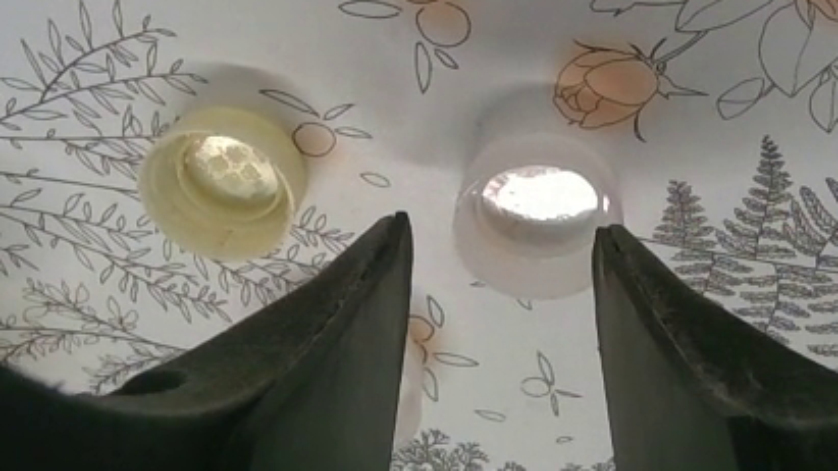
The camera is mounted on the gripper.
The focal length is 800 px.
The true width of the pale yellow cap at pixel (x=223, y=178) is 3 cm.
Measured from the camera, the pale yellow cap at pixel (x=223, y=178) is 16 cm away.
